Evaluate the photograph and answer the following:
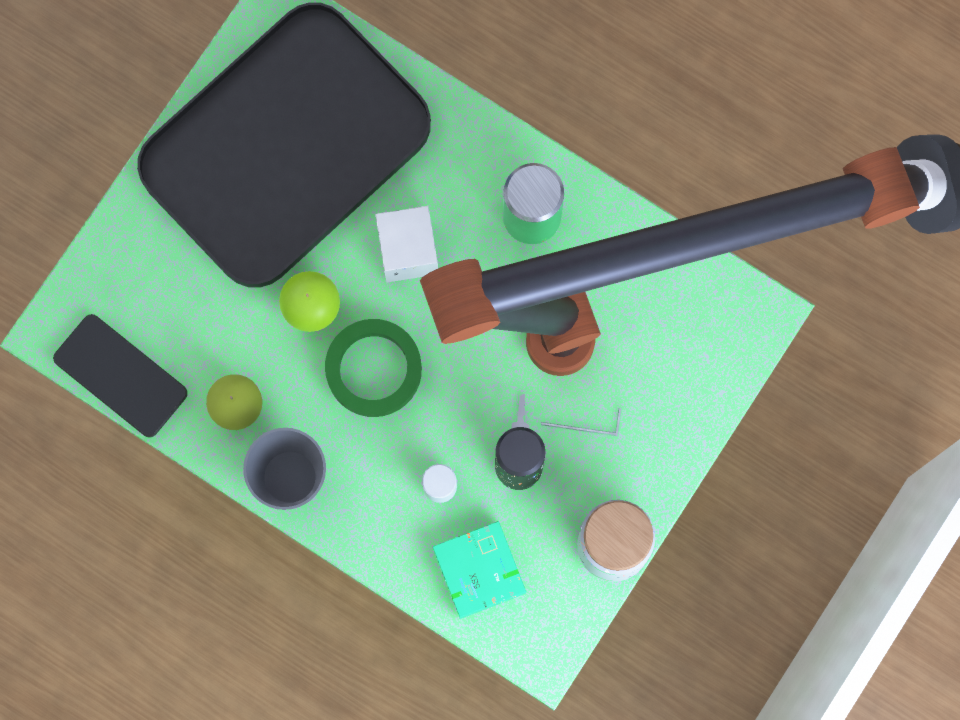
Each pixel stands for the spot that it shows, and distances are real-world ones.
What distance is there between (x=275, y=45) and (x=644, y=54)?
2.613 feet

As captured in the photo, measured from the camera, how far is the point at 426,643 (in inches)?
135.84

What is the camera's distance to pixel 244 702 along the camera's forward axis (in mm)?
3438

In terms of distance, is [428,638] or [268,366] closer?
[268,366]

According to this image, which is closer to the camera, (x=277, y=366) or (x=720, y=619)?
(x=277, y=366)

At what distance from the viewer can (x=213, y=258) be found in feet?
9.455

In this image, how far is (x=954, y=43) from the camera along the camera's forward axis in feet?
11.769

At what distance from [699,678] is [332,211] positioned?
922mm

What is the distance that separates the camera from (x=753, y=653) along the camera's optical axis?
11.310 ft

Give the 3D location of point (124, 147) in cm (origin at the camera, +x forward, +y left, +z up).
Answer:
(356.5, 49.3, 29.4)

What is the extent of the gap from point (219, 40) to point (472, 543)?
0.649 meters

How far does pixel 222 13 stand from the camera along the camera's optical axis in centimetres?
359.6

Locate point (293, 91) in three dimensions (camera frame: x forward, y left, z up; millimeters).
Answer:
(2932, 213, 306)

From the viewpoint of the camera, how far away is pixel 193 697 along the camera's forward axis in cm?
343.9

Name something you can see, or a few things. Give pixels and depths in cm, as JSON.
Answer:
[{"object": "box", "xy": [479, 570], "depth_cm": 281.5}, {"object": "jar", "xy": [616, 540], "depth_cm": 272.8}]

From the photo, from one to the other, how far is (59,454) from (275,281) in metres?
0.720

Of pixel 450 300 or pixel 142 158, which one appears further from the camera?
pixel 142 158

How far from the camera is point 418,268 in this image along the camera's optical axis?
9.348 feet
